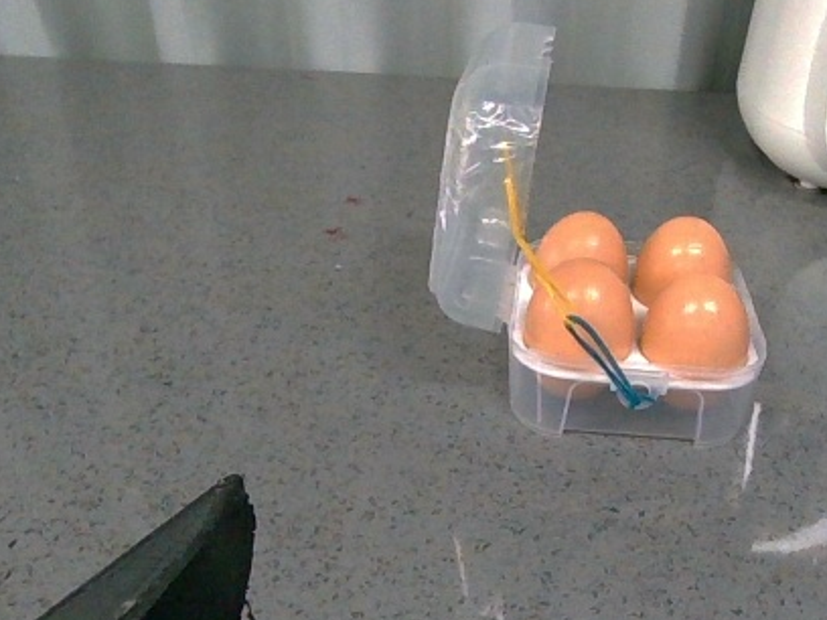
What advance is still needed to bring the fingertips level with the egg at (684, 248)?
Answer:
about 8.9 inches
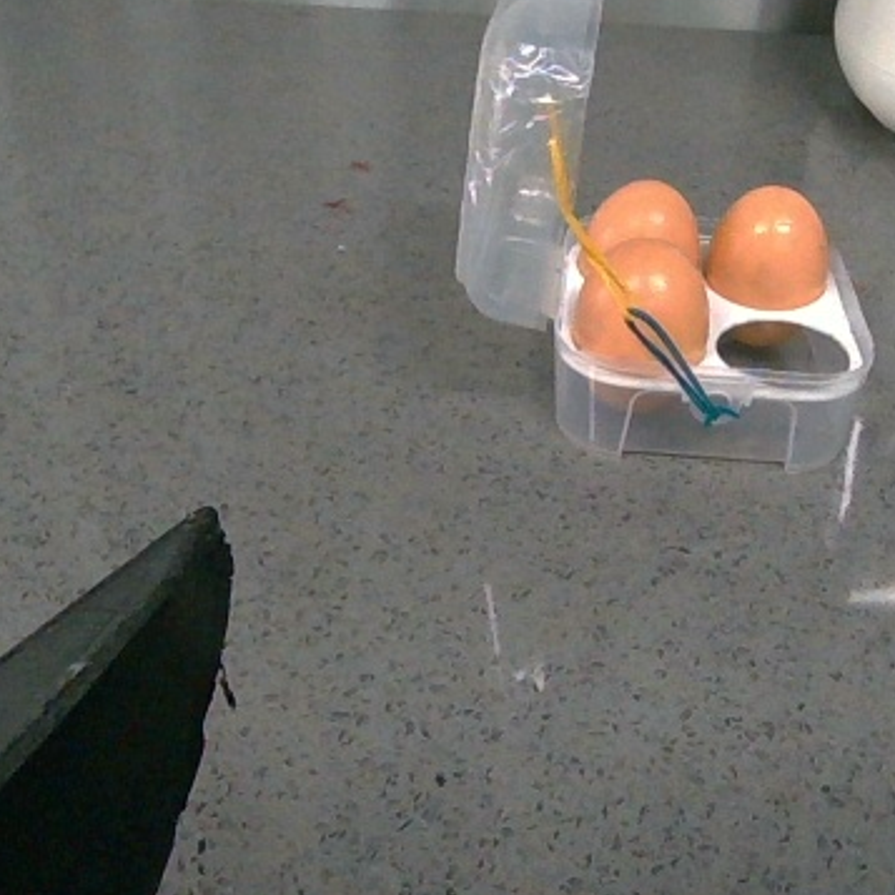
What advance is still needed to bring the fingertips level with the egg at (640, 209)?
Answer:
about 9.2 inches
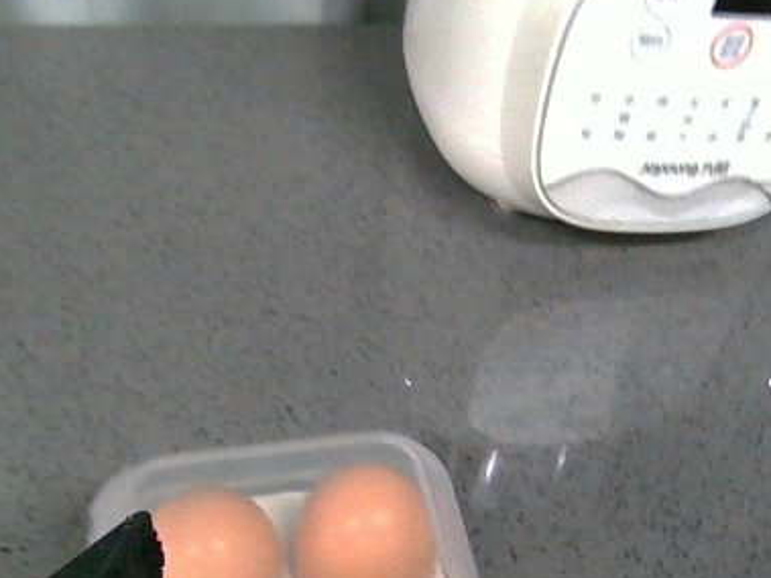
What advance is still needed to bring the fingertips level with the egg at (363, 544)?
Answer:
about 3.2 inches
